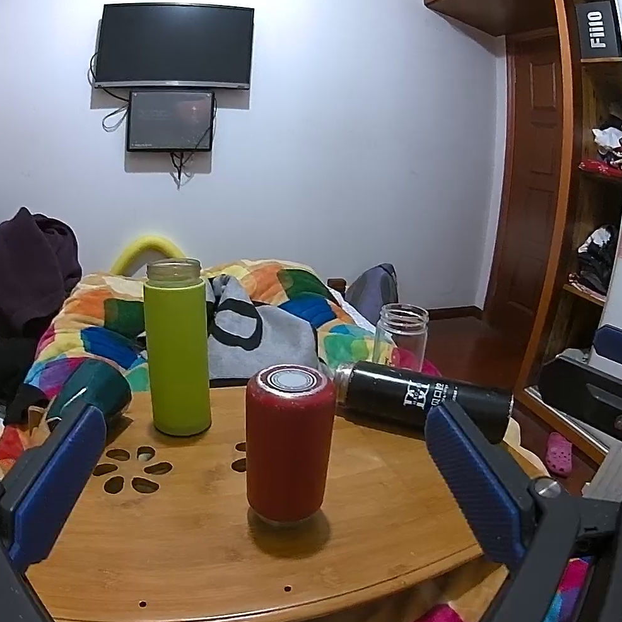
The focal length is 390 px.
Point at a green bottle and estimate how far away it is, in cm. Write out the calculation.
Position in the image: (176, 348)
Edges: (147, 349), (207, 346)
Apparent size = √((207 − 147)² + (349 − 346)²) = 60 px
Actual size ≈ 6.2 cm
Depth = focal length × actual size ÷ apparent size = 390 × 6.2 ÷ 60 = 40.3 cm
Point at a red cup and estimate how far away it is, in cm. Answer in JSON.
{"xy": [290, 446], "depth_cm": 24.0}
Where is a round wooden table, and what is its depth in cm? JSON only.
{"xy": [204, 556], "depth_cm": 24.0}
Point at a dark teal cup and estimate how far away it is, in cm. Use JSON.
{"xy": [90, 389], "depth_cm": 36.4}
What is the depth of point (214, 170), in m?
1.844
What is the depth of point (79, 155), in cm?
164.0
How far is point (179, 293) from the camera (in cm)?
35.7
